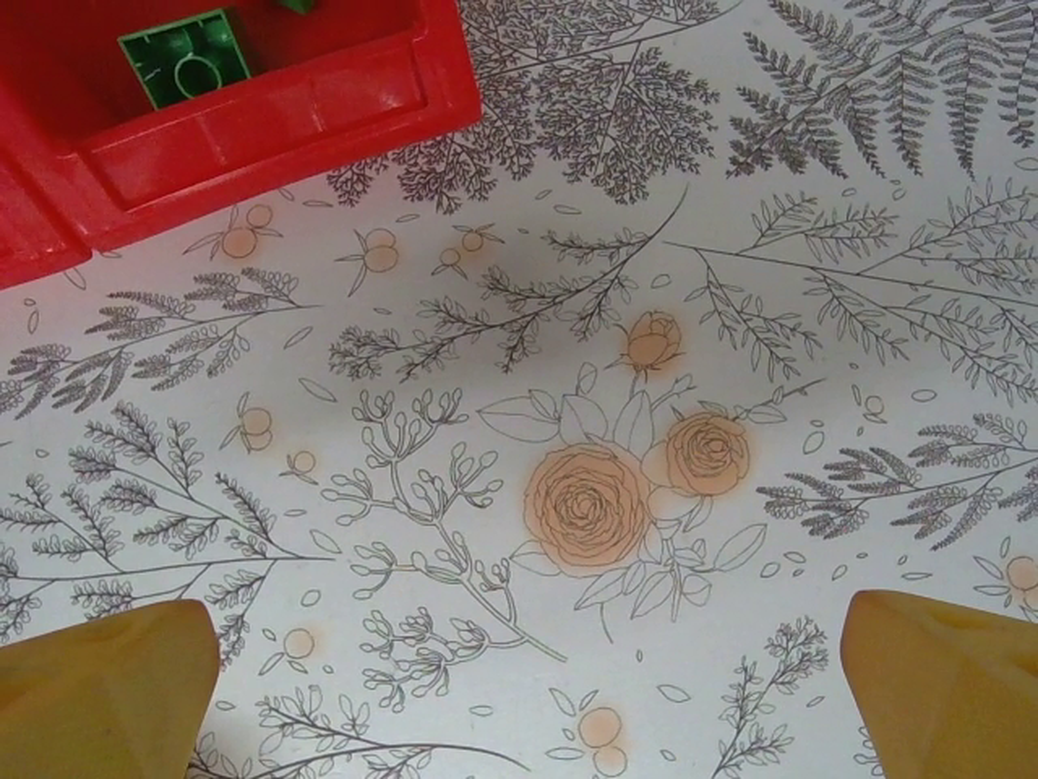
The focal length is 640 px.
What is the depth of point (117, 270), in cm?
20.8
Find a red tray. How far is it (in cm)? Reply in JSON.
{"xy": [362, 80], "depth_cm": 17.3}
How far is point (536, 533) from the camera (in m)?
0.196
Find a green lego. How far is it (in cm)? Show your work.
Pixel: (188, 57)
Edges: (136, 74), (235, 41)
Apparent size = √((235 - 136)² + (74 - 41)²) = 104 px
Physical size ≈ 3.1 cm
Distance = focal length · physical size / apparent size = 640 · 3.1 / 104 = 19.1 cm
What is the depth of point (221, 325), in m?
0.205
